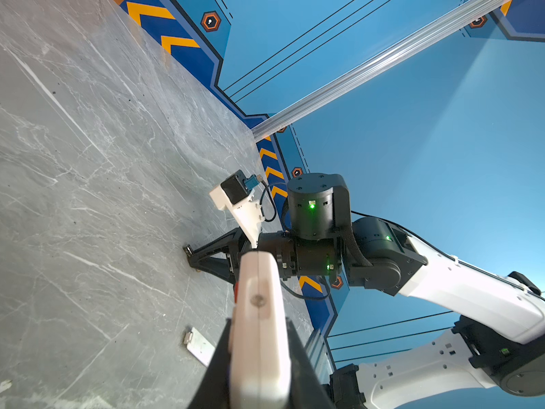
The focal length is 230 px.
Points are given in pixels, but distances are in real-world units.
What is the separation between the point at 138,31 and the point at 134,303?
1.512ft

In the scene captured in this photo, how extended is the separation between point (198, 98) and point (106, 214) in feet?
1.342

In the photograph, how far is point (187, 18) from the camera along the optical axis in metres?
0.482

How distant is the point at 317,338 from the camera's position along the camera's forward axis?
29.11 inches

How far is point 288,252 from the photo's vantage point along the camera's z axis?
0.303 meters

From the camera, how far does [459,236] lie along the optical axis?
698 mm

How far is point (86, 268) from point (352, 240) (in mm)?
279

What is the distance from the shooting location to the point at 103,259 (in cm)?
22.6

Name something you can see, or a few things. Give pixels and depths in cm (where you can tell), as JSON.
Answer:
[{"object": "remote control", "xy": [259, 276]}, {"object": "loose white compartment cover", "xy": [199, 348], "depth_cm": 29.3}]

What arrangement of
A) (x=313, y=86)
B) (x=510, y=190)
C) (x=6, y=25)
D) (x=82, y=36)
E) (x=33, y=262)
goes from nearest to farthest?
(x=33, y=262) → (x=6, y=25) → (x=82, y=36) → (x=510, y=190) → (x=313, y=86)

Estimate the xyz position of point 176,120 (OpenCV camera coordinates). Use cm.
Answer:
(-18.9, -15.4, 43.7)

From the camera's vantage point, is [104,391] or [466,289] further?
[466,289]

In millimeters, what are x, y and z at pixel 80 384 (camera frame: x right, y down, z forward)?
(-156, 137, 178)

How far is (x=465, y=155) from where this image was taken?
714 mm

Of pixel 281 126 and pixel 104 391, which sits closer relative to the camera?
pixel 104 391

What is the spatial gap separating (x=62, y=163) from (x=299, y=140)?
30.99 inches

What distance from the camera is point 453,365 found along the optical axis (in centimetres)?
37.0

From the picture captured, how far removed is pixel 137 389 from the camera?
0.709 ft
